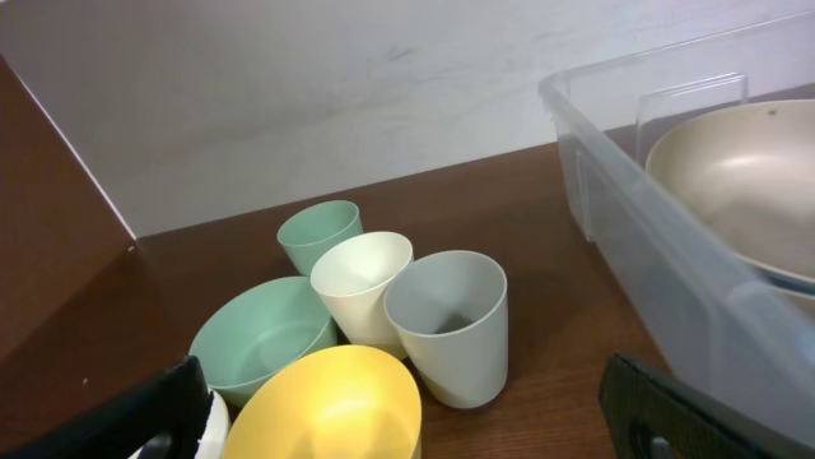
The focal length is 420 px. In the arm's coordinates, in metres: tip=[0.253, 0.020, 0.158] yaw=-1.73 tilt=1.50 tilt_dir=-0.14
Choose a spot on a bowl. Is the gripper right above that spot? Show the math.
Bowl: pixel (335, 408)
Going straight down, the gripper lands: below the picture
Error right in the picture ≈ -0.094 m
Error up in the picture ≈ 0.123 m
Picture right, in the arm's axes = (cos(yaw), sin(yaw)) = (cos(-1.73), sin(-1.73)) = (-0.159, -0.987)
Picture up, in the arm's axes = (-sin(yaw), cos(yaw)) = (0.987, -0.159)
Move = error right × picture right + error up × picture up = -0.094 × (-0.159, -0.987) + 0.123 × (0.987, -0.159) = (0.136, 0.073) m
Goal = tip + move = (0.253, 0.020) + (0.136, 0.073) = (0.389, 0.093) m
Length of the move = √(0.136² + 0.073²) = 0.154 m
Lined up (within 0.02 m)? 0.154 ≥ 0.02, so no
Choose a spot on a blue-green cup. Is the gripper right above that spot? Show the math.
Blue-green cup: pixel (326, 223)
Going straight down, the gripper lands: below the picture
Error right in the picture ≈ -0.110 m
Error up in the picture ≈ 0.291 m
Picture right, in the arm's axes = (cos(yaw), sin(yaw)) = (cos(-1.73), sin(-1.73)) = (-0.159, -0.987)
Picture up, in the arm's axes = (-sin(yaw), cos(yaw)) = (0.987, -0.159)
Move = error right × picture right + error up × picture up = -0.110 × (-0.159, -0.987) + 0.291 × (0.987, -0.159) = (0.305, 0.062) m
Goal = tip + move = (0.253, 0.020) + (0.305, 0.062) = (0.558, 0.082) m
Length of the move = √(0.305² + 0.062²) = 0.311 m
Lined up (within 0.02 m)? 0.311 ≥ 0.02, so no
